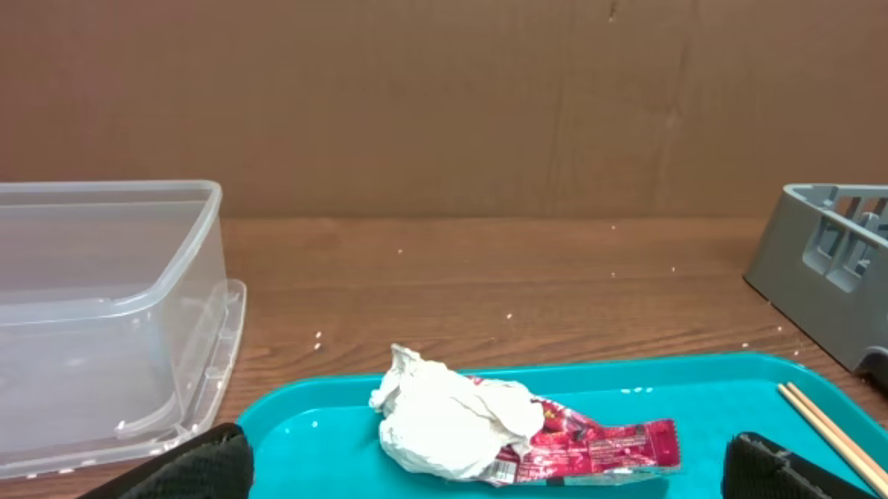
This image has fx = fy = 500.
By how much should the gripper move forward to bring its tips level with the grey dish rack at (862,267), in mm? It's 301 millimeters.
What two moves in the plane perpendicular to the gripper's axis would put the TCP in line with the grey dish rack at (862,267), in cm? The gripper should go 31.1 centimeters to the right and 10.1 centimeters down.
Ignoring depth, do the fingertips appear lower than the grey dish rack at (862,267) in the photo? Yes.
